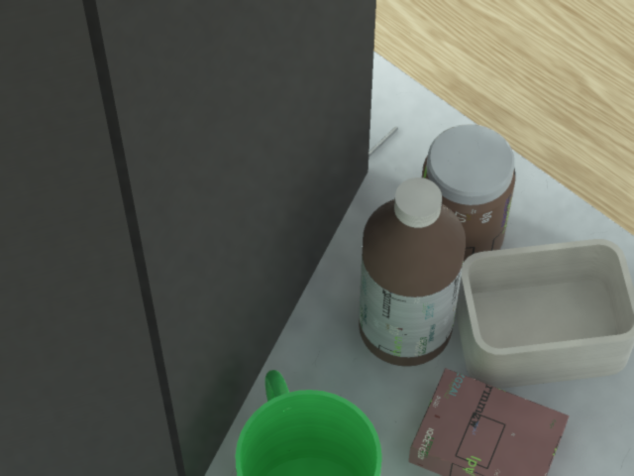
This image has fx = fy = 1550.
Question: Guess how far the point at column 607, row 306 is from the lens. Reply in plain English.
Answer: The point at column 607, row 306 appears at a camera distance of 1.147 m.

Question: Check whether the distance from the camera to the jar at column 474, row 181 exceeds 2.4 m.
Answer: No

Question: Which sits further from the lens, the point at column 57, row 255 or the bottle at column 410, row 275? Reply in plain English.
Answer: For the bottle at column 410, row 275 versus the point at column 57, row 255, the deeper object is the bottle at column 410, row 275.

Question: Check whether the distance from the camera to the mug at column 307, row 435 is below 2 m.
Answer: Yes

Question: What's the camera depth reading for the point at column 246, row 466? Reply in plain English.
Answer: The point at column 246, row 466 appears at a camera distance of 1.018 m.

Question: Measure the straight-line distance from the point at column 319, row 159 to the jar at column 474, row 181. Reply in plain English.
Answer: In the real scene, the point at column 319, row 159 and the jar at column 474, row 181 are separated by 0.114 m, point to point.

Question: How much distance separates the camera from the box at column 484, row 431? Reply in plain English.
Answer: The distance between the lens and the box at column 484, row 431 is 1.070 m.

